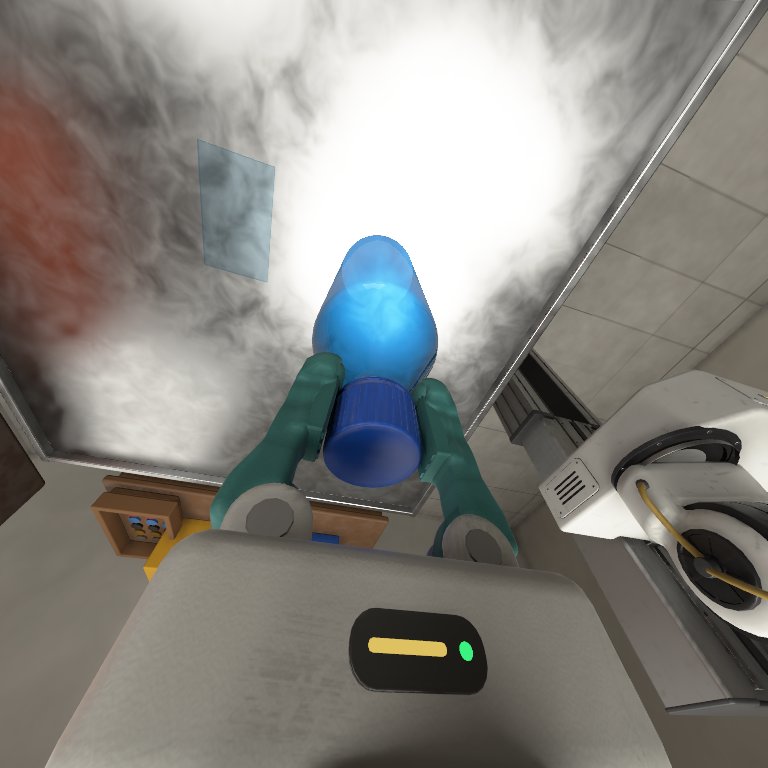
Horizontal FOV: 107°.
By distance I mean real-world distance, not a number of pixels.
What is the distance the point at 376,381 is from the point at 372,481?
37 mm

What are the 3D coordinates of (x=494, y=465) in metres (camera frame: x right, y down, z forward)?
(0.863, 0.637, 2.202)

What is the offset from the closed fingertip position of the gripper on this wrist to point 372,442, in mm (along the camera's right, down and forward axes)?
(0, 17, -32)

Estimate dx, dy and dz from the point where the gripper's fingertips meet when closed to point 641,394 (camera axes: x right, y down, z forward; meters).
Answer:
(0.329, 0.011, 0.233)

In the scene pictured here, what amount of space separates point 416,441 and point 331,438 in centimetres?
2.7

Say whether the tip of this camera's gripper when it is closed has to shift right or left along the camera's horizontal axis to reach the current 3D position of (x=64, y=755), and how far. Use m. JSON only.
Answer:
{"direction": "left", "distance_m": 0.025}

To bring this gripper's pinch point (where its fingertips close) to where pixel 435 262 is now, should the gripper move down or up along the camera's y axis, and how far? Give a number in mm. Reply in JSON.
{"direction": "up", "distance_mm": 223}

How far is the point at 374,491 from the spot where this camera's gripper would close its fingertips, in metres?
0.880

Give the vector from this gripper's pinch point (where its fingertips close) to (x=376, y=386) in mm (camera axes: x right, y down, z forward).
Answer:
(1, -1, -22)

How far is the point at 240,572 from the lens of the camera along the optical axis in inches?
1.51

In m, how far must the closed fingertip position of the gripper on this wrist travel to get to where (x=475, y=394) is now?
0.617

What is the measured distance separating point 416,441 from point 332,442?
27mm

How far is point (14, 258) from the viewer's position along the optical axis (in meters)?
0.499

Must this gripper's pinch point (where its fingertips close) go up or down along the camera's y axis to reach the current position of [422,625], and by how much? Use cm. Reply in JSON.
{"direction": "down", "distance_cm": 3.2}

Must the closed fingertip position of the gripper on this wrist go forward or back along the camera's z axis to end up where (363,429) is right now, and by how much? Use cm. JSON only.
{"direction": "back", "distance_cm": 3.5}

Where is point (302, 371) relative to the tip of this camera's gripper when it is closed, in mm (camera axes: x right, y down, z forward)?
(-26, -6, -21)

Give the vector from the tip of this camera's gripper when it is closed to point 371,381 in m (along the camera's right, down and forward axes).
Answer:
(-0.001, -0.003, -0.017)

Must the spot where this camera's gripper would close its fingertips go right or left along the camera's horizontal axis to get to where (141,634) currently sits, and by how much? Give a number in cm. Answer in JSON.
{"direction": "left", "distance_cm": 2.4}

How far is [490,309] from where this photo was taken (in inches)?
22.34

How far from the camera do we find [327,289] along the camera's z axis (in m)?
0.539
